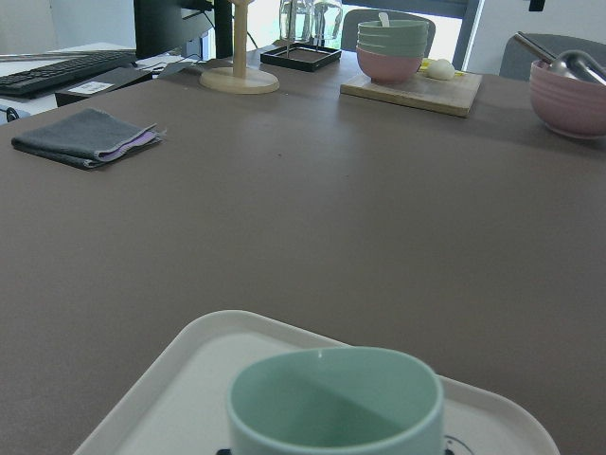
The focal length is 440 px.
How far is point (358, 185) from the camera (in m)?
0.506
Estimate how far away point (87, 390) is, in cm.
24.9
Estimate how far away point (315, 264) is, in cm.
36.9
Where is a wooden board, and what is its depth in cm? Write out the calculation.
Position in the image: (451, 97)
Opposite edges: (341, 89), (474, 95)
Span in pixels = √((474 − 341)² + (95 − 89)²) = 133 px
Real span ≈ 26.0 cm
Distance from the camera = focal length × real span ÷ span in pixels = 440 × 26.0 ÷ 133 = 86.0 cm
